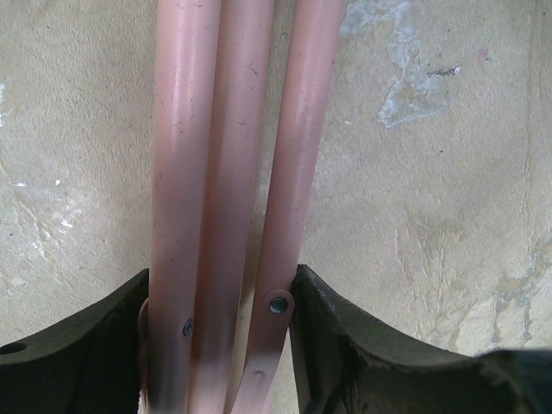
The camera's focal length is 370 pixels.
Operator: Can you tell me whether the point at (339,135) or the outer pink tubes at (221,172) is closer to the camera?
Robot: The outer pink tubes at (221,172).
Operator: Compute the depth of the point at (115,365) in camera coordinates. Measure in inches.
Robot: Roughly 3.5 in.
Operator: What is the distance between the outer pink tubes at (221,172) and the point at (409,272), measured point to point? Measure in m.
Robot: Roughly 0.118 m.
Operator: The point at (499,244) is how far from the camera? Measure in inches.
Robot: Roughly 7.4 in.
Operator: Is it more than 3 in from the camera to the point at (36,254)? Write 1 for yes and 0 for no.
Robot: 1
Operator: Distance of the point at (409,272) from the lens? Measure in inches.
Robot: Roughly 7.1 in.
